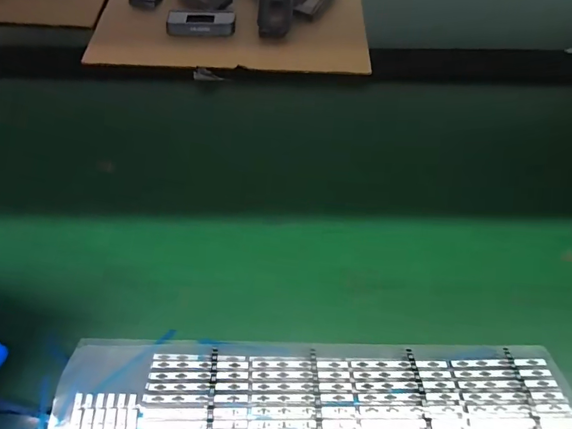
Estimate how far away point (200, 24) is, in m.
0.42
